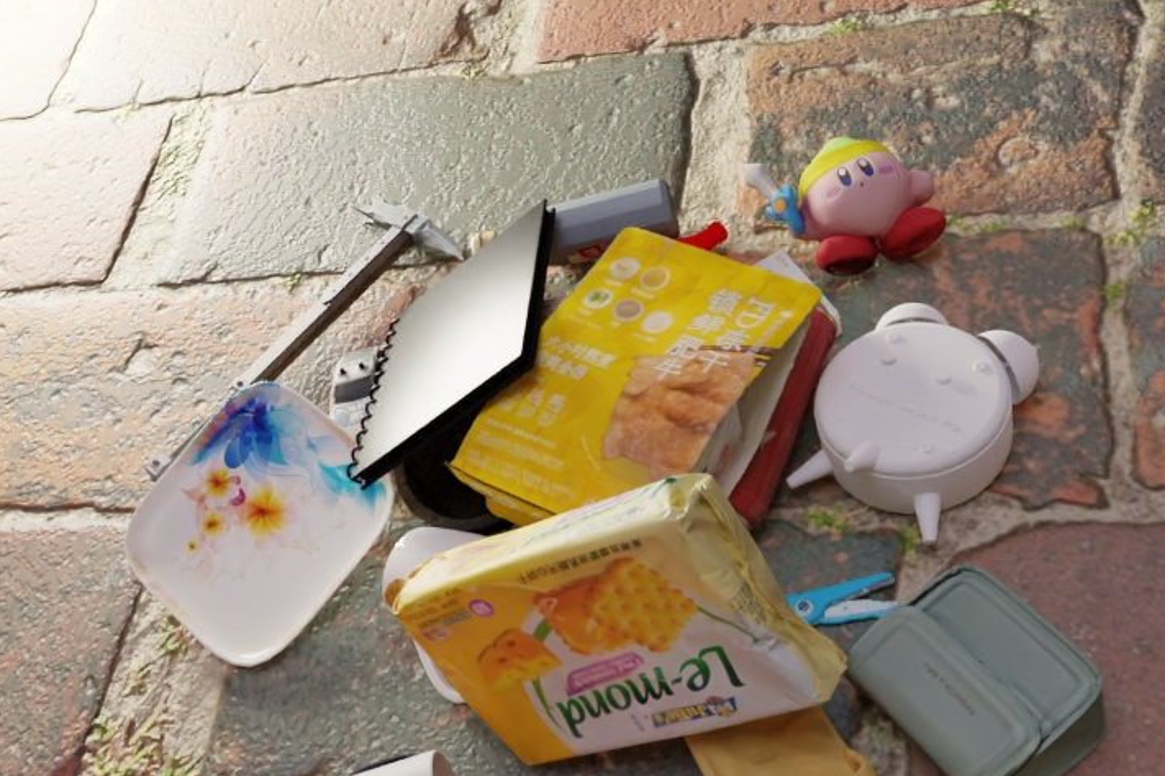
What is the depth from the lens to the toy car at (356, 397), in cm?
117.2
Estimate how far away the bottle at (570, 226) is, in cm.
119.2
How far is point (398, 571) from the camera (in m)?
0.980
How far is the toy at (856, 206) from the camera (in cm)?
113.6
